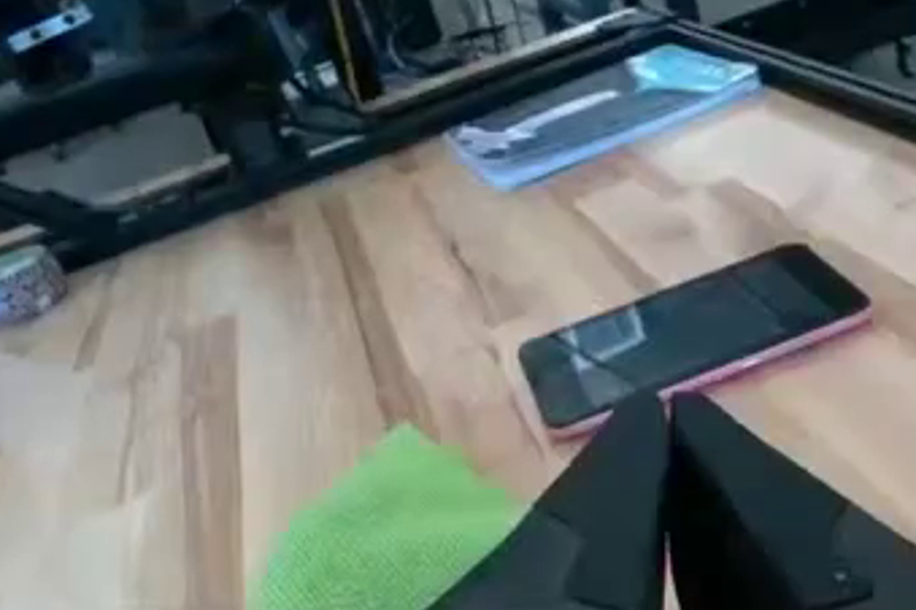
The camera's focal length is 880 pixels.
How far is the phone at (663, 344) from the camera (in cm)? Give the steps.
Real size ≈ 15.2 cm
Opposite edges: (534, 394), (842, 277)
Size in pixels = sqrt((842 - 534)^2 + (394 - 277)^2) = 329 px
Depth = focal length * real size / size in pixels = 880 * 15.2 / 329 = 40.7 cm
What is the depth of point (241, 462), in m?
0.409
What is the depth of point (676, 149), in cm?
60.1
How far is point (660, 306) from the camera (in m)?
0.427
